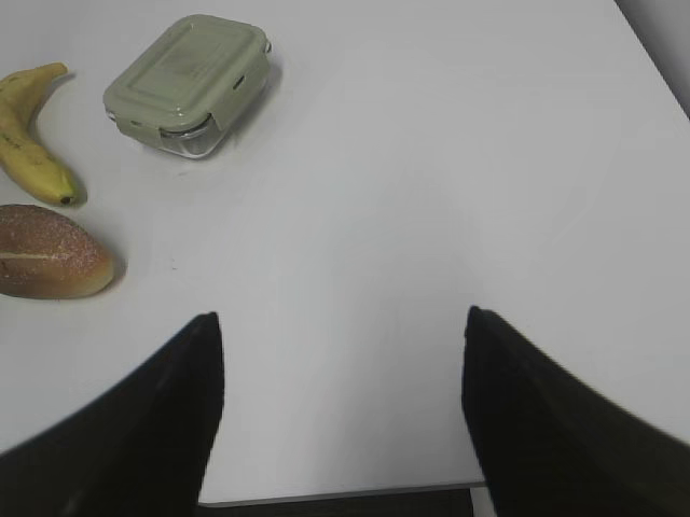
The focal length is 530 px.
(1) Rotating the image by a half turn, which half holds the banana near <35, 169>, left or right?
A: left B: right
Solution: B
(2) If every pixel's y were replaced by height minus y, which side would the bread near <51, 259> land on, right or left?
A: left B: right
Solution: A
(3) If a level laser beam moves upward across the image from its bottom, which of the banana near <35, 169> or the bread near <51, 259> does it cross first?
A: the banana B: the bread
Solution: B
